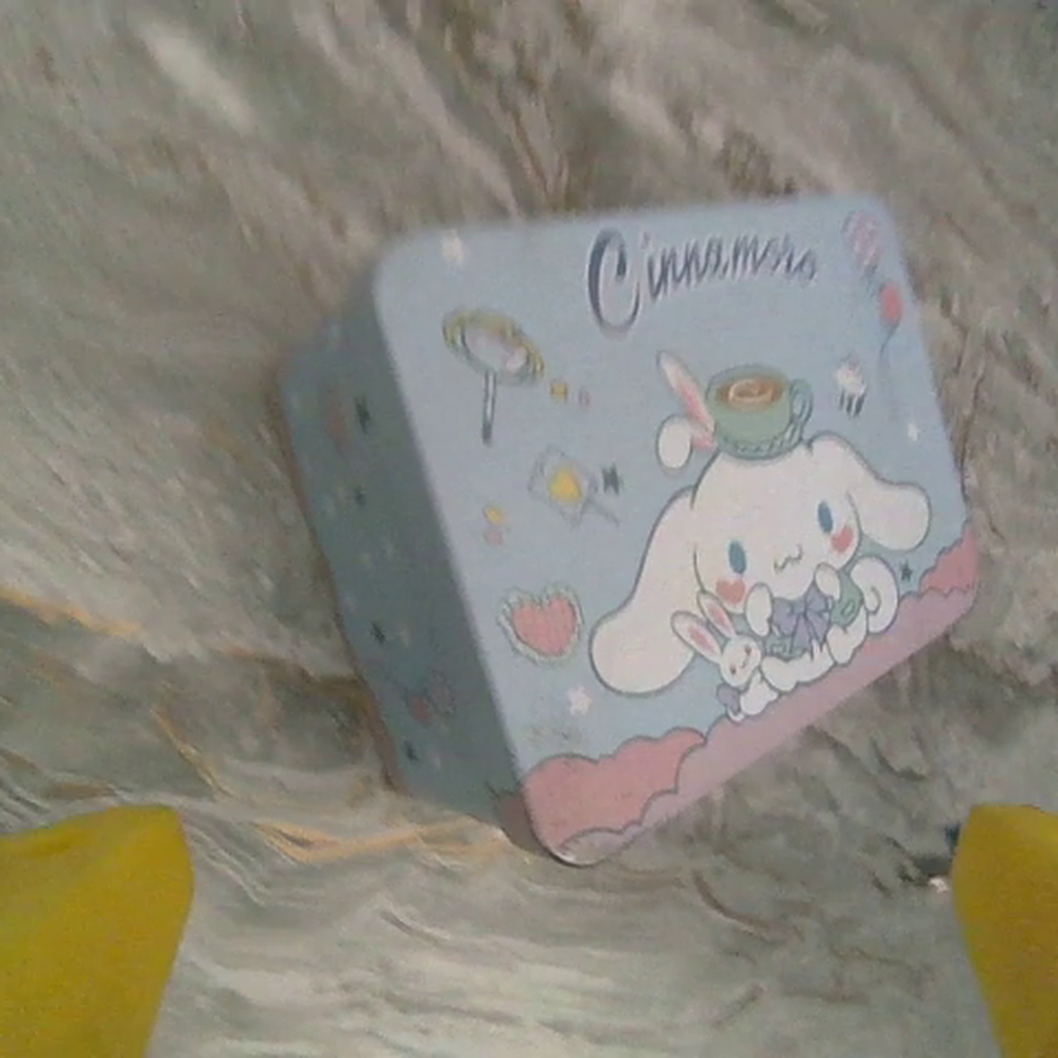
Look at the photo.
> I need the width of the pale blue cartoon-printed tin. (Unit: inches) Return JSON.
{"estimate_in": 5.0}
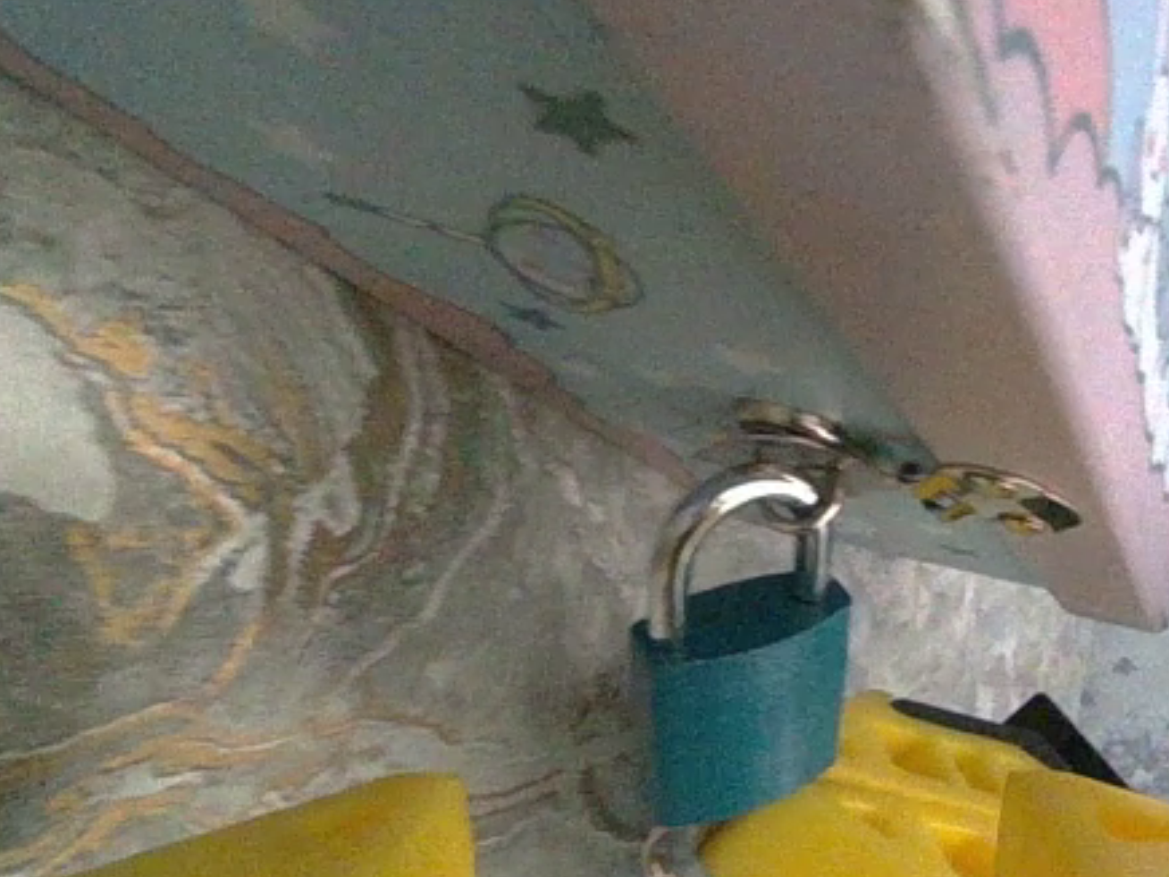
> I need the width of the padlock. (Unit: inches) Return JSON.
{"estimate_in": 1.0}
